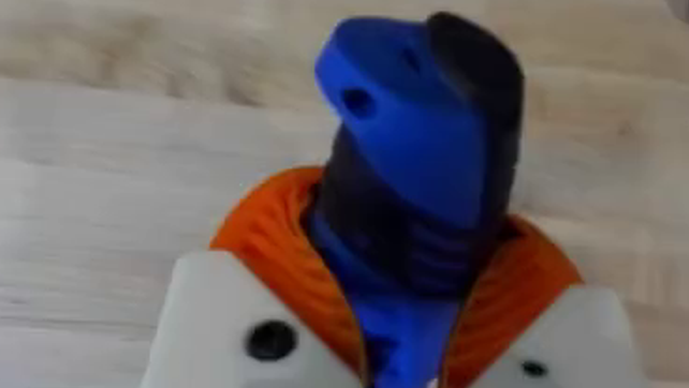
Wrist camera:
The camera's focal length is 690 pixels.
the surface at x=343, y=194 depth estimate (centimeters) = 16.8
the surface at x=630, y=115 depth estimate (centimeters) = 41.2
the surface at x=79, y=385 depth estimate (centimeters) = 39.9
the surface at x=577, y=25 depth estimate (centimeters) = 41.1
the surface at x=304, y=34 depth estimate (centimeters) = 40.5
